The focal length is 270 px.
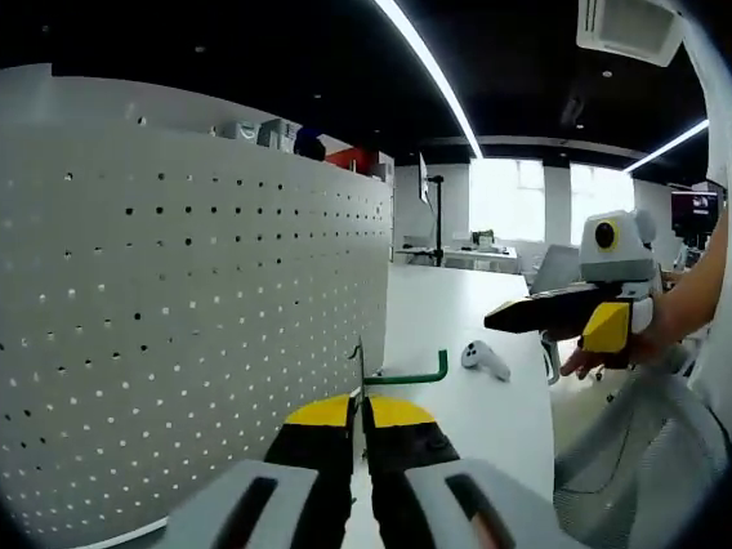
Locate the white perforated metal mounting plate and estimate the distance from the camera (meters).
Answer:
(172, 327), 0.175 meters

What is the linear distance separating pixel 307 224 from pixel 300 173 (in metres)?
0.06

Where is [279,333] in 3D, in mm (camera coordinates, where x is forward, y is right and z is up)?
(285, -95, -65)

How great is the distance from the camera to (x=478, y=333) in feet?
2.43

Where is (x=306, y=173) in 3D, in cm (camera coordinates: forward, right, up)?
(29.2, -6.8, 11.6)

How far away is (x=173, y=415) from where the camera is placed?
171 millimetres

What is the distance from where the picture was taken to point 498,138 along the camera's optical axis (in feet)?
13.53

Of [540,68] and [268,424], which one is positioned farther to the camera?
[540,68]

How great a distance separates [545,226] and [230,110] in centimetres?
564.3

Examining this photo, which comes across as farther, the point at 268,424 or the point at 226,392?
the point at 268,424

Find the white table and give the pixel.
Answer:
(462,340)

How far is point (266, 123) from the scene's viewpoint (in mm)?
2571

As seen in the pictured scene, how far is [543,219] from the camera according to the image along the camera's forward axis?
4.55 m

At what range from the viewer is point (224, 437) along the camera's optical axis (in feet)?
0.72

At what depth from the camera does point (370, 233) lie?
0.44 m

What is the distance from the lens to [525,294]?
119.9cm

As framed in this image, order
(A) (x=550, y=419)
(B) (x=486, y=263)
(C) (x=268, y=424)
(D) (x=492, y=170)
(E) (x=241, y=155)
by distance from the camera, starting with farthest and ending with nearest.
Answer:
(D) (x=492, y=170) > (B) (x=486, y=263) > (A) (x=550, y=419) > (C) (x=268, y=424) > (E) (x=241, y=155)

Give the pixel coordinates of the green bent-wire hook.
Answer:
(413,379)

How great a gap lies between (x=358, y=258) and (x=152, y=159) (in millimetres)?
316

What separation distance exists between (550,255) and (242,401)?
4.746 feet
